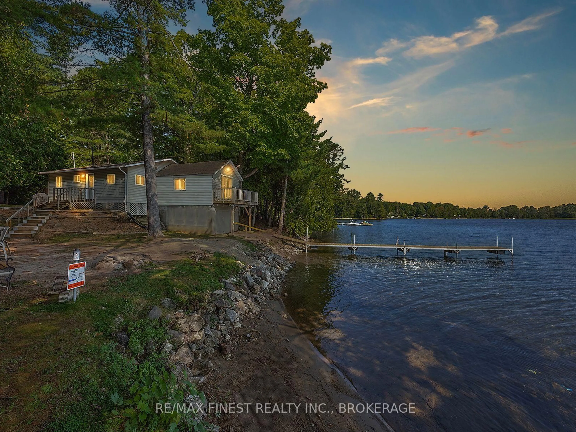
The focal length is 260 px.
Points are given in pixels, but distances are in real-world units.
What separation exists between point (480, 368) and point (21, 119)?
20158 millimetres

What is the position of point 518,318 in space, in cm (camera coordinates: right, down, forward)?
(1096, 490, 1246)

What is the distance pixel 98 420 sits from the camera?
367 cm

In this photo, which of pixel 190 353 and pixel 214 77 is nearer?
pixel 190 353

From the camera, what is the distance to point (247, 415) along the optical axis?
5647 mm

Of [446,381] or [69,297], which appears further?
[446,381]

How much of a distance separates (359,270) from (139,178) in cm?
2276

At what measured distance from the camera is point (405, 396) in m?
6.99

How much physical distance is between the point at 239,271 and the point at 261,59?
2104cm

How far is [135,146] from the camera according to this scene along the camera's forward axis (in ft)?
71.0

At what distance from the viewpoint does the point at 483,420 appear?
639cm

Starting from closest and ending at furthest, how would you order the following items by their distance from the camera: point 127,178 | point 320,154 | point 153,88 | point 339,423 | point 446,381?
point 339,423 → point 446,381 → point 153,88 → point 127,178 → point 320,154

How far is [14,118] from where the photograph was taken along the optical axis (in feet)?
32.8

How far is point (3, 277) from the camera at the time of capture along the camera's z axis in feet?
24.8

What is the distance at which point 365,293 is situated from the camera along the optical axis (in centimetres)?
1572

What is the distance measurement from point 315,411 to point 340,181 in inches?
2460

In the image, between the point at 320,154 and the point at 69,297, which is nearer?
the point at 69,297

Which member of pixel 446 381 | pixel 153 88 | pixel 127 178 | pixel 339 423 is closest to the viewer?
pixel 339 423

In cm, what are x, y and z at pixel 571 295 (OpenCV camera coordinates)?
(1765, 498, 1637)

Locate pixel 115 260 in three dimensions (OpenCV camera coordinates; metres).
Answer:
(-6.80, 1.75, 10.17)

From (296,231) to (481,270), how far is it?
21344 millimetres

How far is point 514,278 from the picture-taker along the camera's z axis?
20.7m

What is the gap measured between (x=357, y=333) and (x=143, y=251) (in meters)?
11.3
